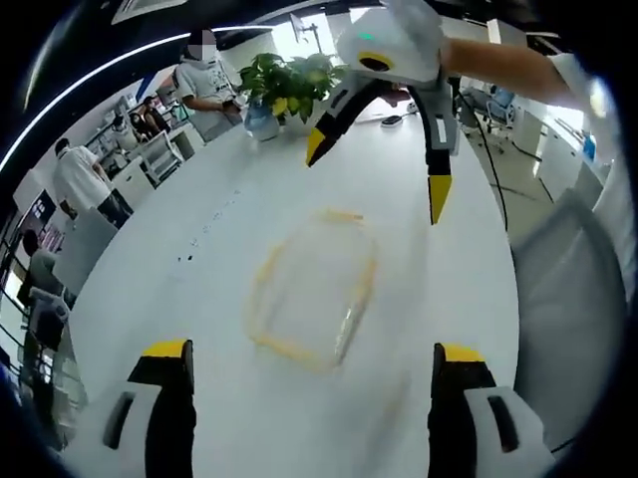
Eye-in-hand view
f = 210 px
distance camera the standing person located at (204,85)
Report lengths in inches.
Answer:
35.2 in
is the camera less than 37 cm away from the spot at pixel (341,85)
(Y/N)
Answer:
Y
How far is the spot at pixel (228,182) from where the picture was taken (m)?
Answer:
0.545 m
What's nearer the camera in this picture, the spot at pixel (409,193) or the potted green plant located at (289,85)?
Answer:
the spot at pixel (409,193)
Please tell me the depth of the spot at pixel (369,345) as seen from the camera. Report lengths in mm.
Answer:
224 mm
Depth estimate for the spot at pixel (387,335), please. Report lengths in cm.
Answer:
22.7 cm
